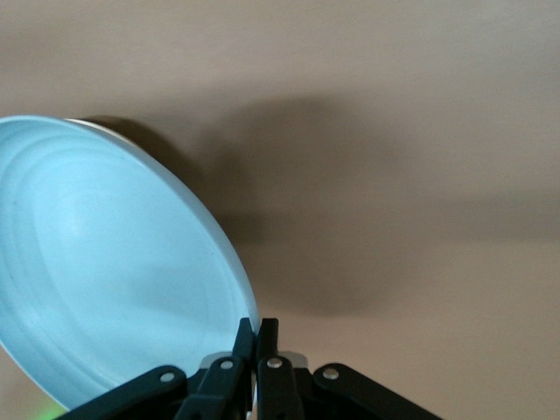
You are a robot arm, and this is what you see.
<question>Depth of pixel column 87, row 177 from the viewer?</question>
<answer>About 18.1 cm.</answer>
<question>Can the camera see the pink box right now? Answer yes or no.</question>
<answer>No.</answer>
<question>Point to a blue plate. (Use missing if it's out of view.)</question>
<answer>column 114, row 262</answer>
